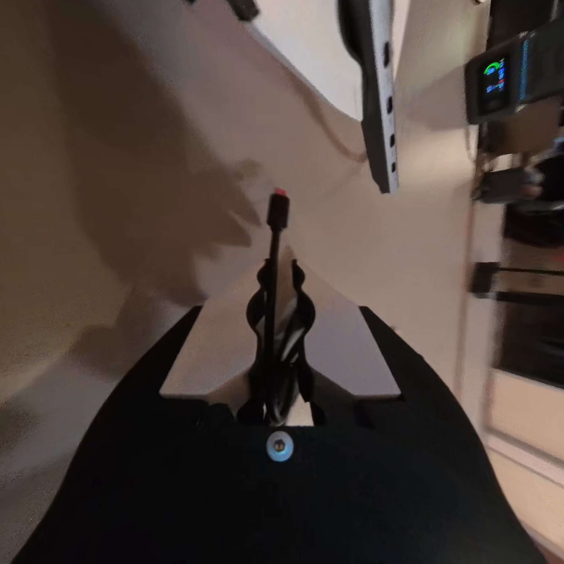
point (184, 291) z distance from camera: 5.4 inches
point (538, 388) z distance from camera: 113.2 inches
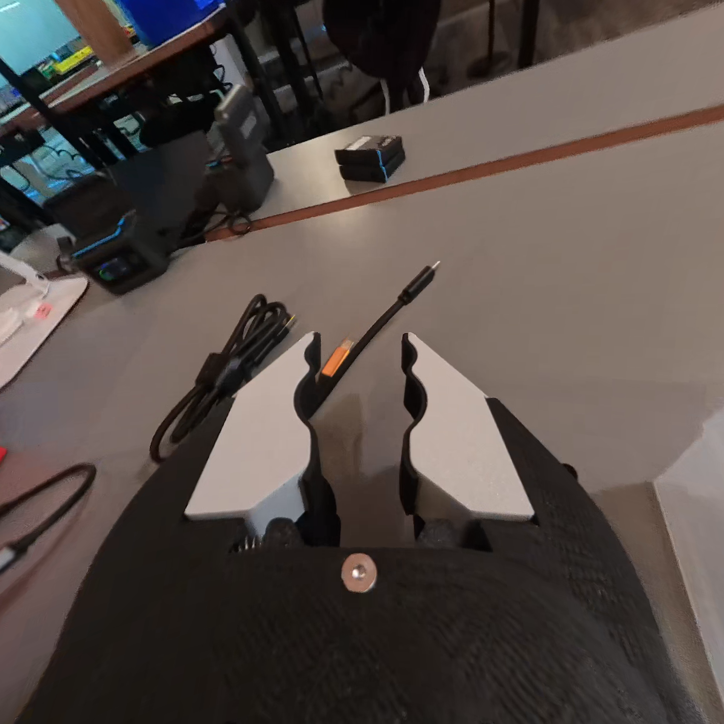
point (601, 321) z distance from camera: 6.2 inches
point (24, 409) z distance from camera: 11.4 inches
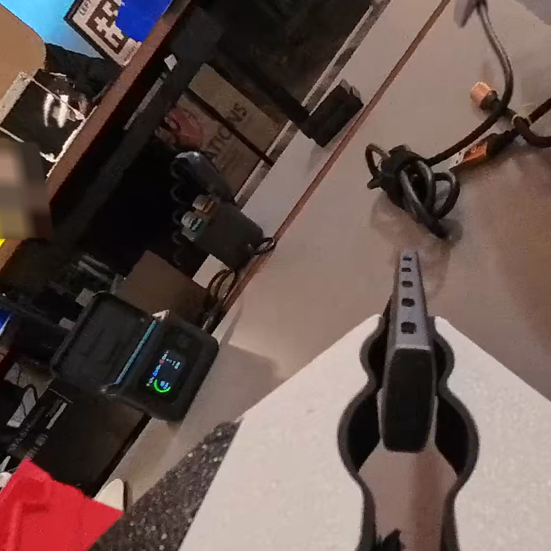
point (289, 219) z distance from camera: 20.1 inches
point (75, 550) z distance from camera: 8.0 inches
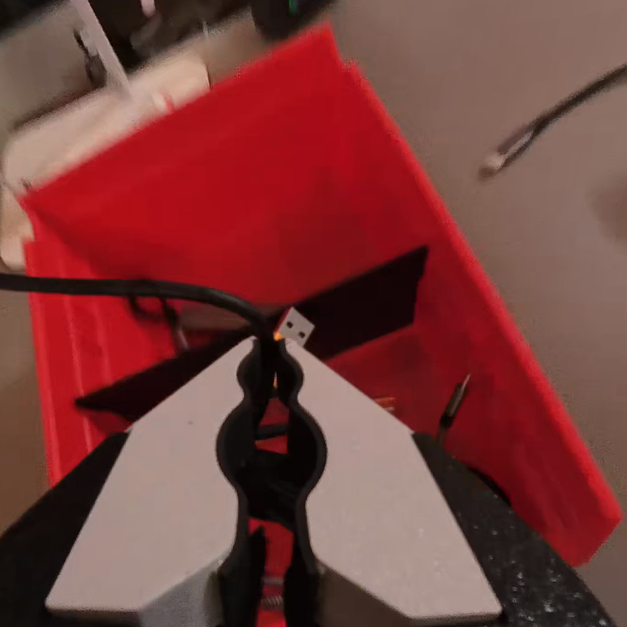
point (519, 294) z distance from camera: 12.1 inches
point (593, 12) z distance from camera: 15.5 inches
